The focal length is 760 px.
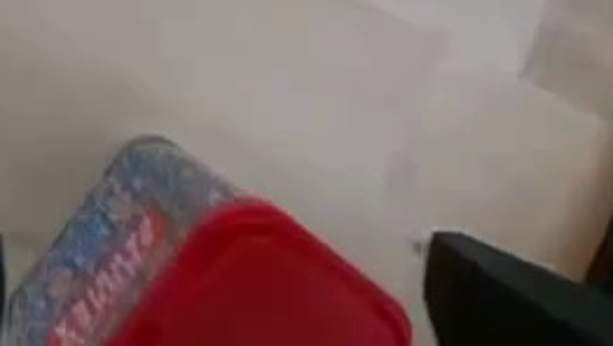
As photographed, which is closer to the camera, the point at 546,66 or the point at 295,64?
the point at 295,64

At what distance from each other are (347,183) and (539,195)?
6.5cm

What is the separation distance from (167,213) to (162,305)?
25mm

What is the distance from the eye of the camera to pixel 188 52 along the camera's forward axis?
7.84 inches

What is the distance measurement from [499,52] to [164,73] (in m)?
0.100

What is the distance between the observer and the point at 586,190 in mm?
258

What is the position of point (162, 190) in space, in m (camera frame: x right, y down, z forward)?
(-0.030, 0.004, 0.155)

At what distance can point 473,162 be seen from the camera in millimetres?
240

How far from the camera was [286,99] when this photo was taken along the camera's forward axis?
8.37 inches

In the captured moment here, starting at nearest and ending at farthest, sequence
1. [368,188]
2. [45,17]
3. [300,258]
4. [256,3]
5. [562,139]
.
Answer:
[300,258] < [45,17] < [256,3] < [368,188] < [562,139]

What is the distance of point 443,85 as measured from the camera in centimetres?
23.1

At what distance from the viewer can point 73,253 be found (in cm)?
17.3

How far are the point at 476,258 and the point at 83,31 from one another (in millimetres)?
122

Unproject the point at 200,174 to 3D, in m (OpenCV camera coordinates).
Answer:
(-0.022, 0.000, 0.156)

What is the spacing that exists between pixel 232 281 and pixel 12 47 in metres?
0.096

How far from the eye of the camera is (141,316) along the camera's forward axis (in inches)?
4.78

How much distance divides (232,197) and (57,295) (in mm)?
54

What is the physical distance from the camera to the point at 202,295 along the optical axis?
12.3 centimetres

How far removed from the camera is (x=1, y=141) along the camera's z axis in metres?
0.184

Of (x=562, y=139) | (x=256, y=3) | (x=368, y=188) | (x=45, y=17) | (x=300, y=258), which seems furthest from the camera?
(x=562, y=139)

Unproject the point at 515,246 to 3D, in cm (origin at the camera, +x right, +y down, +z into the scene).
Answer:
(6.2, 2.2, 25.2)

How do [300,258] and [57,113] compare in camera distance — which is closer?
[300,258]

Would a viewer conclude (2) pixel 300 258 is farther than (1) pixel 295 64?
No
